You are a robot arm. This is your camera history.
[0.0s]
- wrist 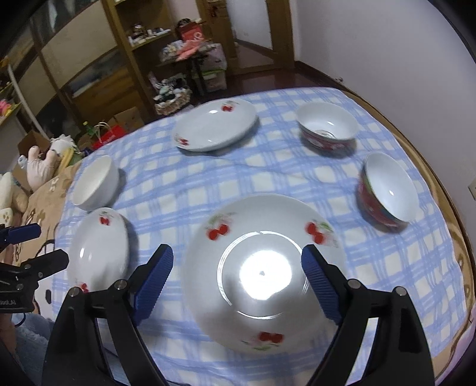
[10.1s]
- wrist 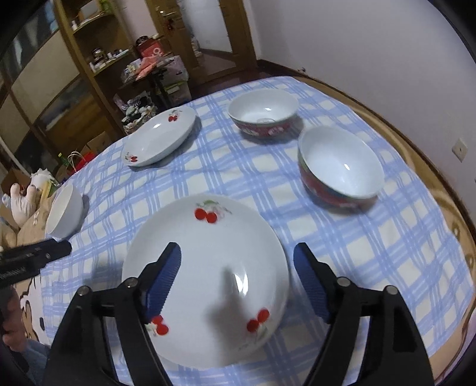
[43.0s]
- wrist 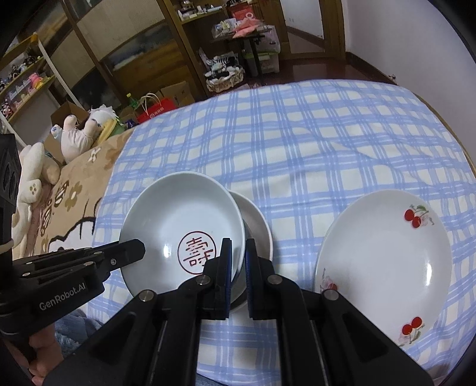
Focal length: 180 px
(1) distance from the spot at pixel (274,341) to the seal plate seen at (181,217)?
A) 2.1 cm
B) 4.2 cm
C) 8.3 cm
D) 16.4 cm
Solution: D)
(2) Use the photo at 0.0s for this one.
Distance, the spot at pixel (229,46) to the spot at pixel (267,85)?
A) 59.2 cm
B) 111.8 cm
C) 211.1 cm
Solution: A)
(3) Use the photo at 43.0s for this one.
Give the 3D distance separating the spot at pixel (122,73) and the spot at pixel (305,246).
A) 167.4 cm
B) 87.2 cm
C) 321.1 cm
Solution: A)
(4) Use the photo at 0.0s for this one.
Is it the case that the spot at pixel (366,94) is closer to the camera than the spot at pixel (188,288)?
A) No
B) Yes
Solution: A)
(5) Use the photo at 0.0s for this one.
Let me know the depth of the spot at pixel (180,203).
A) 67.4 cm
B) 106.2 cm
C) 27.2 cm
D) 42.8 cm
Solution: C)
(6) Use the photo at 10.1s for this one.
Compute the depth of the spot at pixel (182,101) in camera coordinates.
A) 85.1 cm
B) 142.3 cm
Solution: B)
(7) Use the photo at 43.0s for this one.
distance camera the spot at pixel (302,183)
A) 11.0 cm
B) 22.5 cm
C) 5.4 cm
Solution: B)
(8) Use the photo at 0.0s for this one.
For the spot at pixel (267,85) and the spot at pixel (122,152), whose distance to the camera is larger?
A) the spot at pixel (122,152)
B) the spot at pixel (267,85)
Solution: B)
